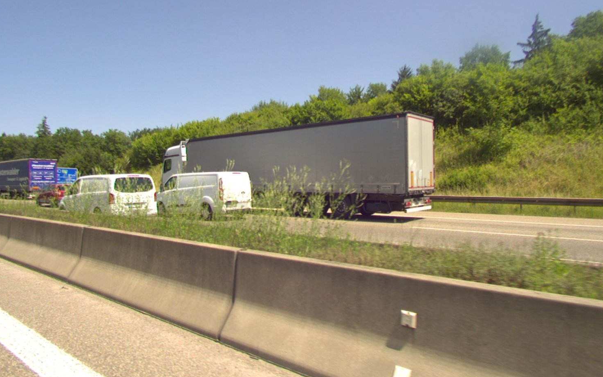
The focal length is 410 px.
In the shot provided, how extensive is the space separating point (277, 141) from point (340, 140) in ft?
11.2

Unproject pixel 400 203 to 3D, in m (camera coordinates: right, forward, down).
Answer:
(3.91, 16.46, 0.56)

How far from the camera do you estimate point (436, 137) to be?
15168mm

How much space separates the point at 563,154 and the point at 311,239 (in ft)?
60.6

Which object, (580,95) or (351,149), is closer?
(351,149)

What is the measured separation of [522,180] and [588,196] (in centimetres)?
329

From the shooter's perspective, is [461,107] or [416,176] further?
[461,107]

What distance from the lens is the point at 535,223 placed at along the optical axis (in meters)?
15.1

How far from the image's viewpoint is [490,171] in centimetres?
2352

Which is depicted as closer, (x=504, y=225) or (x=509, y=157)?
(x=504, y=225)

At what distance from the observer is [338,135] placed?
16.8m

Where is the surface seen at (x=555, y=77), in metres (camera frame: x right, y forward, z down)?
(16.13, 26.55, -6.91)

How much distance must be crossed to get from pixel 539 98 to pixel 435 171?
1555 centimetres

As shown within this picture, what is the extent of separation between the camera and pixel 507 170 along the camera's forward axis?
76.7 ft

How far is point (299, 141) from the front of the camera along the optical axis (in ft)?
59.1

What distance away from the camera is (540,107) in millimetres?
26303

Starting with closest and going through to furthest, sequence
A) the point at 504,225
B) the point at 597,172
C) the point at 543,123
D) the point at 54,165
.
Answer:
the point at 504,225, the point at 597,172, the point at 543,123, the point at 54,165

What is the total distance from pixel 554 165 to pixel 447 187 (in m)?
10.3

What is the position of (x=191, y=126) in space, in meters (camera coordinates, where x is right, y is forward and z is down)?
(-13.03, 47.30, -7.11)

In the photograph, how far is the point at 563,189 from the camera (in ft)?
68.1

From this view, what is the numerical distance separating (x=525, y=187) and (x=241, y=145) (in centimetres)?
1506

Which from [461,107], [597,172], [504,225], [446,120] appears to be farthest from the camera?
[461,107]

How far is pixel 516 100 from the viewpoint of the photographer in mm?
27039
